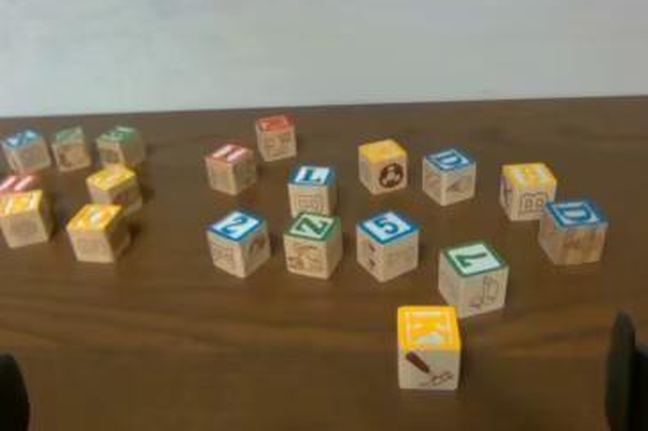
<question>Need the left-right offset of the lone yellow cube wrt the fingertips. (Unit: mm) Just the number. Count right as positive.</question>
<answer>+59</answer>
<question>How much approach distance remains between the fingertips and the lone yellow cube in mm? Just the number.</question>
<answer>156</answer>
